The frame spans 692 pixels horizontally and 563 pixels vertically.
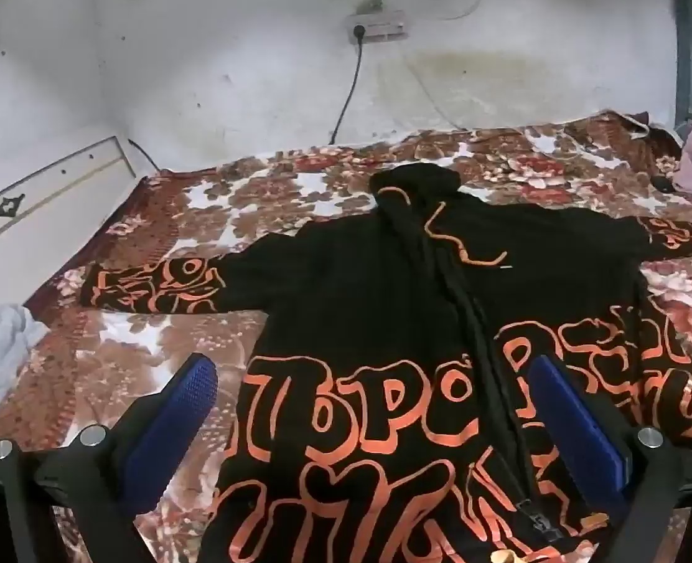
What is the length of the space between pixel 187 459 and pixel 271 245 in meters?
0.45

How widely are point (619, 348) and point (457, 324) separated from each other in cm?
20.9

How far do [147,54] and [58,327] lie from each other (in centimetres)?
99.8

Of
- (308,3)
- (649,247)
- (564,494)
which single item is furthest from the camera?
(308,3)

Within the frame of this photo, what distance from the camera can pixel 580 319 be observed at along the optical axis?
0.43 meters

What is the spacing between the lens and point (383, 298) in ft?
1.80

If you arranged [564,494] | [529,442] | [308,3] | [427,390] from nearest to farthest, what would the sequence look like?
[564,494] → [529,442] → [427,390] → [308,3]

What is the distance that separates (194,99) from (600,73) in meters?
1.43

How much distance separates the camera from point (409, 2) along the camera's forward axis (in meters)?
0.93

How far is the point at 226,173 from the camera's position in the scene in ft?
3.74

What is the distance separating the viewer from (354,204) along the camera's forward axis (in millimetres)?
910

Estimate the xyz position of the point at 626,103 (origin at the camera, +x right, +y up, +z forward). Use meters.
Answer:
(1.034, 0.640, 1.011)

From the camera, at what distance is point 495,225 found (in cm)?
68.9

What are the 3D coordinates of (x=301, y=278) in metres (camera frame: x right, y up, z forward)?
(-0.072, 0.004, 0.619)

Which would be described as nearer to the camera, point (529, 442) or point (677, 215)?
point (529, 442)

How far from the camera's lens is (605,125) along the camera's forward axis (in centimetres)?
101.8

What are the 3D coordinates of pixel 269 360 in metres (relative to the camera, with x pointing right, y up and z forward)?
(-0.092, -0.094, 0.444)

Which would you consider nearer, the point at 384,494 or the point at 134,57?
the point at 384,494

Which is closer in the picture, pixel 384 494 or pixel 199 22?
pixel 384 494

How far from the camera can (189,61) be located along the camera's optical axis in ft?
3.44

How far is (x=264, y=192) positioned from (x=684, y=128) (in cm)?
151.2

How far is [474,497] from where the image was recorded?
26.4cm

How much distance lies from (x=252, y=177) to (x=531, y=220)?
79.7 centimetres
